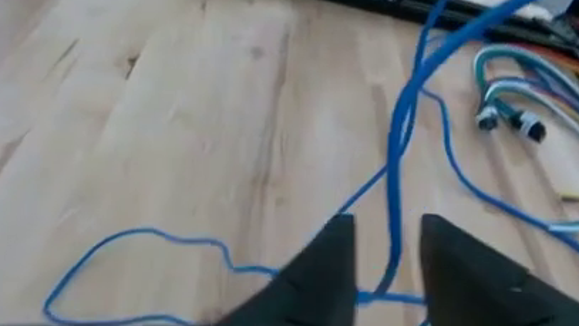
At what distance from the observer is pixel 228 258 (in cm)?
29.9

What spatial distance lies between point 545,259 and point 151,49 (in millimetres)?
389

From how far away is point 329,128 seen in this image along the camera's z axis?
16.02 inches

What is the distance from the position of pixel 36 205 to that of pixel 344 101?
0.265m

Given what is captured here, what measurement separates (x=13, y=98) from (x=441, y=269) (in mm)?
363

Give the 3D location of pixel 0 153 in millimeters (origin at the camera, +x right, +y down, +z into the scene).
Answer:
(-188, -7, 325)

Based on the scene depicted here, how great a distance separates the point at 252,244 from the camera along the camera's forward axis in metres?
0.309

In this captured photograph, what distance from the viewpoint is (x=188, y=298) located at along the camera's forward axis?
0.903ft

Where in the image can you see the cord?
[393, 175]

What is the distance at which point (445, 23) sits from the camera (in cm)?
59.4

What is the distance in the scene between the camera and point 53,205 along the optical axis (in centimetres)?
30.3

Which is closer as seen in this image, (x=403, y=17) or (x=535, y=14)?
(x=403, y=17)

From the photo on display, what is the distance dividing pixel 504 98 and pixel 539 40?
170 mm

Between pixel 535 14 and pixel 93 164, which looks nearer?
pixel 93 164

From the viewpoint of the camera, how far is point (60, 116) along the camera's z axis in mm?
357

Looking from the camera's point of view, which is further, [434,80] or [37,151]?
[434,80]

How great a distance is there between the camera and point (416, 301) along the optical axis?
30.0 centimetres

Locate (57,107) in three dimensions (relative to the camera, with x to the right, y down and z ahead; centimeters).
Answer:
(-17.1, -4.2, 36.4)
